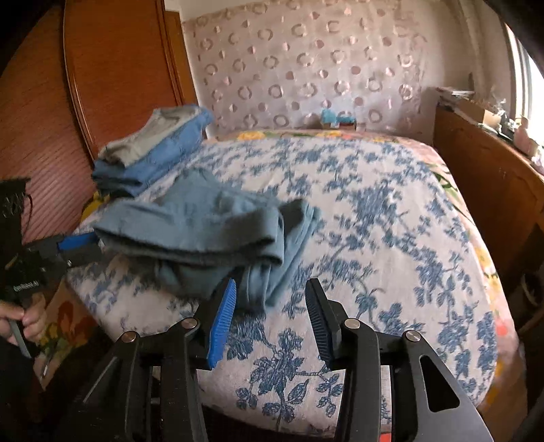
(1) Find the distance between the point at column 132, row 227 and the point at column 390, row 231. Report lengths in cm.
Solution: My estimate is 25.9 centimeters.
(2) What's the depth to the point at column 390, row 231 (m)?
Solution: I'd estimate 0.197 meters.
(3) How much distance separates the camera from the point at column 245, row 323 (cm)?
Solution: About 14.9 centimeters.
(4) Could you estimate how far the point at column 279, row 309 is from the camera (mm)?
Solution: Its depth is about 154 millimeters.
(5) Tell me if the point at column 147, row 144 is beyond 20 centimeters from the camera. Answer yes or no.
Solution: yes
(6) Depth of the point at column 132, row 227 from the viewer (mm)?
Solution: 169 millimeters from the camera.
